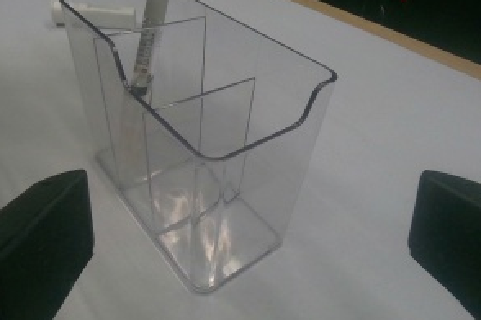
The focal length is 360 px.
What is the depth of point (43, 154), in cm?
23.6
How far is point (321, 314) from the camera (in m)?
0.167
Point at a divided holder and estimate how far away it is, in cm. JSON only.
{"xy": [226, 124], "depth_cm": 17.2}
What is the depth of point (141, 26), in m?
0.199
